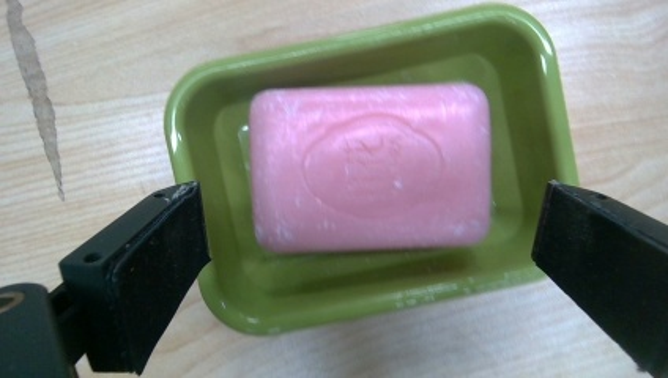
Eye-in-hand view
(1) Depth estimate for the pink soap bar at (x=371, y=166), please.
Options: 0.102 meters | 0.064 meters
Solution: 0.102 meters
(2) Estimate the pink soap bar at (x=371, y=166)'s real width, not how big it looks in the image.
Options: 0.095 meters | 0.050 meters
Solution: 0.050 meters
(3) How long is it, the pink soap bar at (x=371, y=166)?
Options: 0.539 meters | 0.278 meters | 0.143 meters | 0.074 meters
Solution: 0.074 meters
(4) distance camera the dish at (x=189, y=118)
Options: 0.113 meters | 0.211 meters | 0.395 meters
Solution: 0.113 meters
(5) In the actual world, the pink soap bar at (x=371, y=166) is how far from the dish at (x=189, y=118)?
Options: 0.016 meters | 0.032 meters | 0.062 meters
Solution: 0.062 meters
